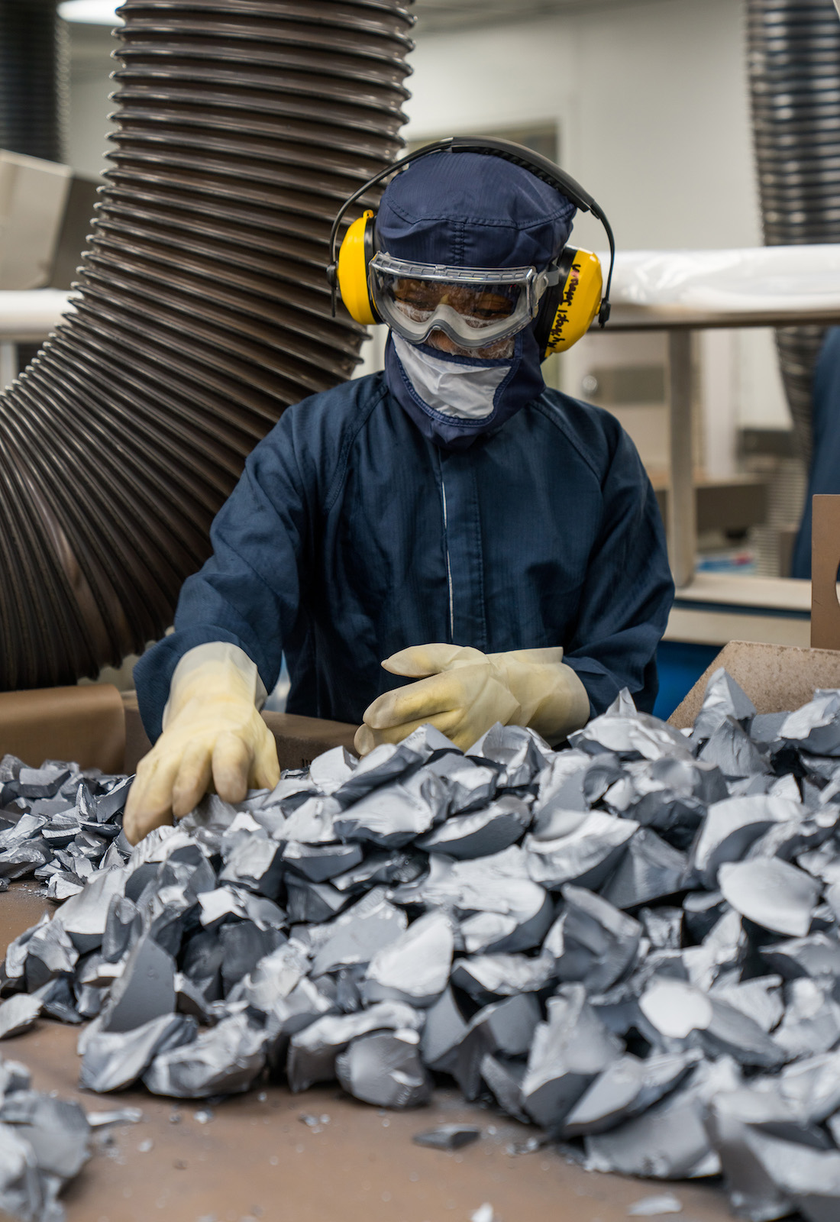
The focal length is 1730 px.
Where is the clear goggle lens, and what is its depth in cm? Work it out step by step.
Position in the image: (452, 301)
Edge pixels: (373, 292), (532, 308)
Size in pixels = √((532 - 373)² + (308 - 292)²) = 160 px
Real size ≈ 14.4 cm
Distance from the camera = focal length × real size / size in pixels = 1730 × 14.4 / 160 = 155.7 cm
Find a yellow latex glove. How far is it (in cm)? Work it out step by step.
Position in the image: (475, 694)
Edge pixels: (365, 712), (585, 690)
Size in pixels = √((585 - 365)² + (712 - 690)²) = 221 px
Real size ≈ 19.2 cm
Distance from the camera = focal length × real size / size in pixels = 1730 × 19.2 / 221 = 150.3 cm
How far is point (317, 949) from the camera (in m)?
1.200
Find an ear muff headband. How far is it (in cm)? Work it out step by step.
Position in the image: (491, 150)
Edge pixels: (330, 236), (589, 195)
Size in pixels = √((589 - 330)² + (236 - 195)²) = 262 px
Real size ≈ 23.8 cm
Distance from the camera = focal length × real size / size in pixels = 1730 × 23.8 / 262 = 157.2 cm
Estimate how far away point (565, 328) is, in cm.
159.9
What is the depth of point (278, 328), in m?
1.756
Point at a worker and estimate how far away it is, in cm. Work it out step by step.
Position in the image: (422, 517)
Edge pixels: (134, 840), (584, 195)
Size in pixels = √((584 - 134)² + (840 - 195)²) = 786 px
Real size ≈ 73.8 cm
Distance from the camera = focal length × real size / size in pixels = 1730 × 73.8 / 786 = 162.4 cm
